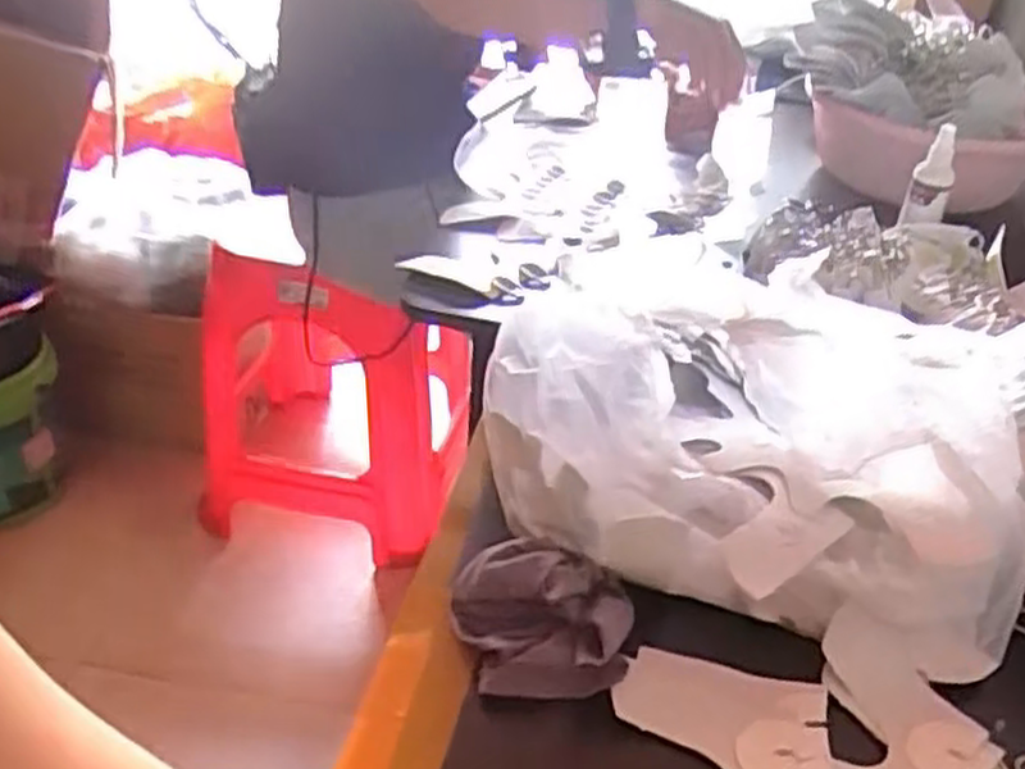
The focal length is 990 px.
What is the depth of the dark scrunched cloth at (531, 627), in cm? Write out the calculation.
Endpoints: (451, 618), (634, 618)
Physical span ≈ 9.5 cm
Apparent span = 634 − 451 = 183 px
Distance = focal length × physical span ÷ apparent span = 990 × 9.5 ÷ 183 = 51.4 cm
